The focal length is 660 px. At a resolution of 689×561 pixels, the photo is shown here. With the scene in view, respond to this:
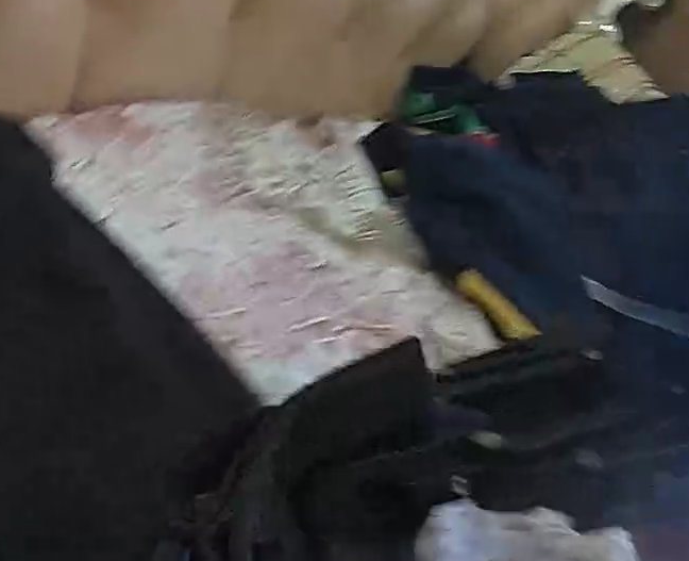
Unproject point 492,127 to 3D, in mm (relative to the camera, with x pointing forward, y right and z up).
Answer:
(747, 176, 183)

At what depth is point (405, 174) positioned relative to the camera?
0.557 m

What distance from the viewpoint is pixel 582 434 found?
143 millimetres

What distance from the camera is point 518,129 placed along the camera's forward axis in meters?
0.744

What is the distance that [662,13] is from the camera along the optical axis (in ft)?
3.731

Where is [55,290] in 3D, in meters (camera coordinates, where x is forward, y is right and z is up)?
(0.227, -0.106, -0.001)

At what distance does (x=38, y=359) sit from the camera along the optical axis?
0.203 metres

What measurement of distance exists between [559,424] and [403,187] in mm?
417

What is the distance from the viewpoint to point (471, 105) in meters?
0.771

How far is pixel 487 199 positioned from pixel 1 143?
370 millimetres

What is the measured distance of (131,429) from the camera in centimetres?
20.1

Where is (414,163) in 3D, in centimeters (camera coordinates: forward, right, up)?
(56.3, 6.2, 10.2)

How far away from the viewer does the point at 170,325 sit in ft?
0.818

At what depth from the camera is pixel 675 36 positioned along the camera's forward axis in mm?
1133
